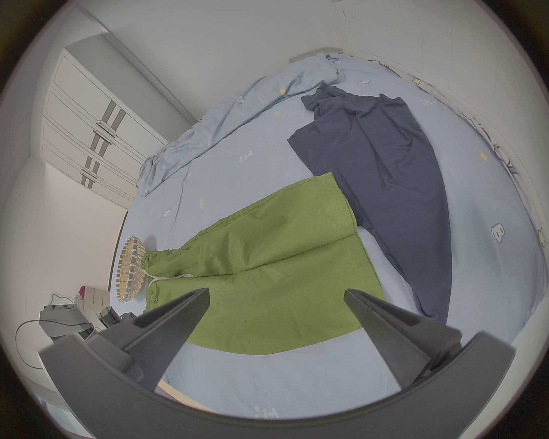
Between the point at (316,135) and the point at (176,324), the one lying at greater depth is the point at (316,135).
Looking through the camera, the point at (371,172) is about 23.8 centimeters away.
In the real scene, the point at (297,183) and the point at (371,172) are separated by 14.3 centimeters, point to point.
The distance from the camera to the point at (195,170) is 55.7 centimeters.
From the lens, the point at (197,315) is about 7.3 centimeters away.
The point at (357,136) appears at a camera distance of 28.1 centimeters.
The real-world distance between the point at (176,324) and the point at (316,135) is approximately 41.0 centimeters.
